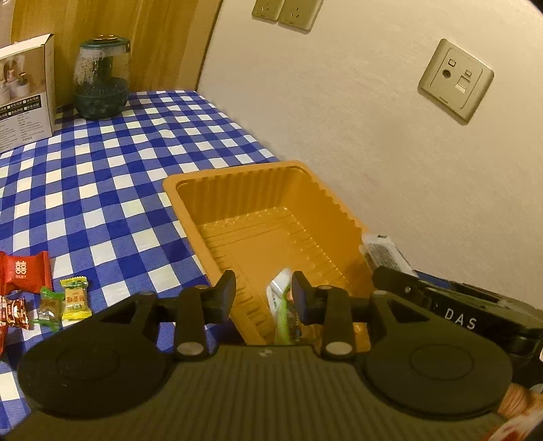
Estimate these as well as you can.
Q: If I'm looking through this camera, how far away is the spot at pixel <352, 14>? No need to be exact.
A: 0.29 metres
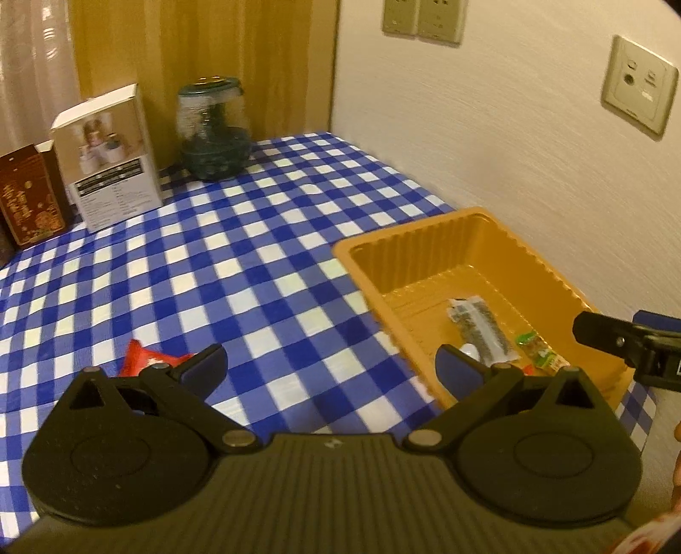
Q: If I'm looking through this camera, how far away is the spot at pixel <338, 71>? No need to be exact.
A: 0.58 metres
